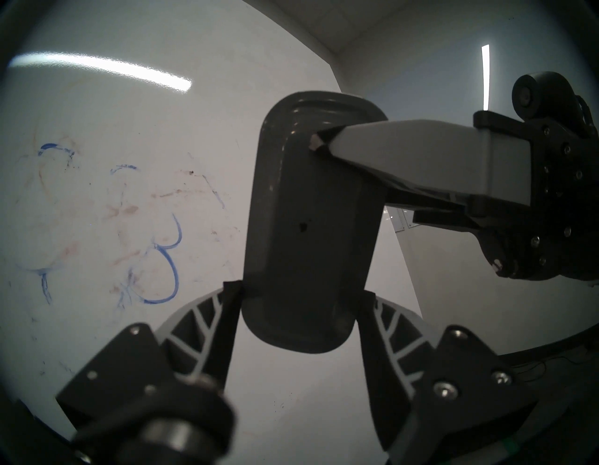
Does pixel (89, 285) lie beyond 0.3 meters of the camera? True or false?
false
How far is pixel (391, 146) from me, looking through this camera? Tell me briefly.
Pixel (391, 146) appears at a camera distance of 0.075 meters.
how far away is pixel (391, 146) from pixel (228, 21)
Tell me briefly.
Measured in 3D, the distance from pixel (228, 21) to pixel (391, 146) is 0.520 meters.
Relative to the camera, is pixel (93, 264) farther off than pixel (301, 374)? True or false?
false
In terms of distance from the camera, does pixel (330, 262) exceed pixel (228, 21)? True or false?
false
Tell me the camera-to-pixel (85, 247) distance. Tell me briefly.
The camera is separated from pixel (85, 247) by 0.146 meters.
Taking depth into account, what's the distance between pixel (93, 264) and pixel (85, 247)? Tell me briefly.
In the real scene, pixel (93, 264) and pixel (85, 247) are separated by 0.014 meters, point to point.
